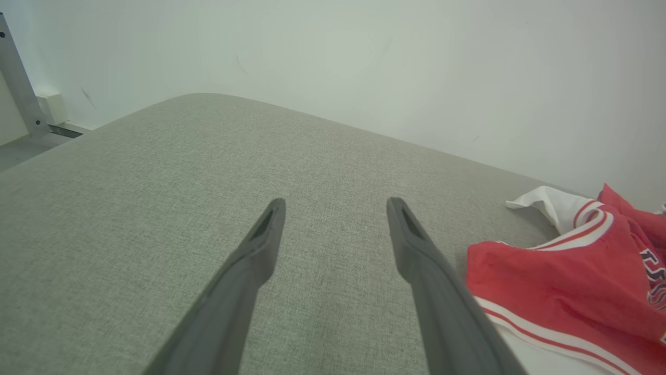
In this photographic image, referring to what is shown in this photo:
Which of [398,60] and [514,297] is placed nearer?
[514,297]

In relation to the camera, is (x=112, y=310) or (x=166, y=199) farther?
(x=166, y=199)

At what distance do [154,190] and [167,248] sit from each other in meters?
0.068

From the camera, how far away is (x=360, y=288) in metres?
0.187

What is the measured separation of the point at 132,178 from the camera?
0.223m

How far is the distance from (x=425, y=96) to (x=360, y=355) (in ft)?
1.822

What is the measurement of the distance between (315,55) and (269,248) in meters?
0.568

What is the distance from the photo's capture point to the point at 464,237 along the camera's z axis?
0.823 ft

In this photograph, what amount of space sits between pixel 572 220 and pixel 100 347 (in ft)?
1.347

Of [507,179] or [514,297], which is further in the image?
[507,179]

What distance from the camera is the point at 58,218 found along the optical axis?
7.02 inches

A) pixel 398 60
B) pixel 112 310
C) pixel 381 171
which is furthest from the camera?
pixel 398 60

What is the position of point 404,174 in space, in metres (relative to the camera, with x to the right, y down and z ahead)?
(0.089, -0.031, 0.323)

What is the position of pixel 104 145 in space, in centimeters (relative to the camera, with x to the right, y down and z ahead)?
(-25.1, -5.9, 26.0)

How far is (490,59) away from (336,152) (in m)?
0.429

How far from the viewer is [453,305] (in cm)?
6.3

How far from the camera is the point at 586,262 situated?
0.612 ft

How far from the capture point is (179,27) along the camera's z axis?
54.1 centimetres

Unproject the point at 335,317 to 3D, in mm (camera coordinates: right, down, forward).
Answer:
(0, 81, 169)

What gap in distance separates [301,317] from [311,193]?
4.84 inches

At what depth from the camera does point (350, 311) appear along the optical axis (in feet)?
0.570

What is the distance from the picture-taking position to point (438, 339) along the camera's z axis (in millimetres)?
62

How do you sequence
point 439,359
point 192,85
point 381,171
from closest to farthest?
point 439,359 < point 381,171 < point 192,85
